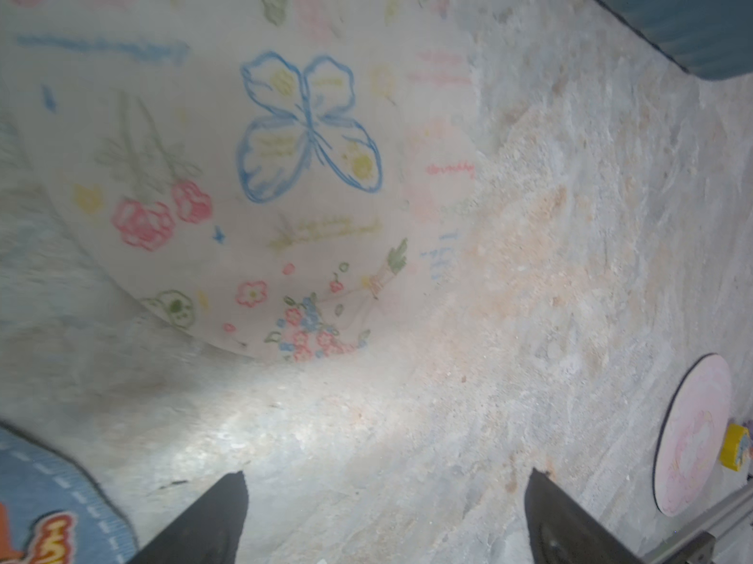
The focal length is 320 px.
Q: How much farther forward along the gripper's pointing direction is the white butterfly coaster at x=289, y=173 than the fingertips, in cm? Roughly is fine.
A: 7
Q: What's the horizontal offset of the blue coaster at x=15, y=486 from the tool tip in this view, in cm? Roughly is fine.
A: 12 to the left
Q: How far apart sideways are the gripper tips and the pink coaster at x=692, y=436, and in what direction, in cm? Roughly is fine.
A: 34 to the right
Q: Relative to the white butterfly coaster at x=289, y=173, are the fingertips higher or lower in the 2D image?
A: Lower
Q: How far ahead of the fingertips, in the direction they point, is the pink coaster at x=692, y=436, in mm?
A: 189
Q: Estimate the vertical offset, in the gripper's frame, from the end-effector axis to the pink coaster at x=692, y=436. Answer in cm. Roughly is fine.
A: 20 down
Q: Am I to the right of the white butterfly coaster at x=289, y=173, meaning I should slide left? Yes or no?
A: Yes
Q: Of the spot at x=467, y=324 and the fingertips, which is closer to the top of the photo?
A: The spot at x=467, y=324
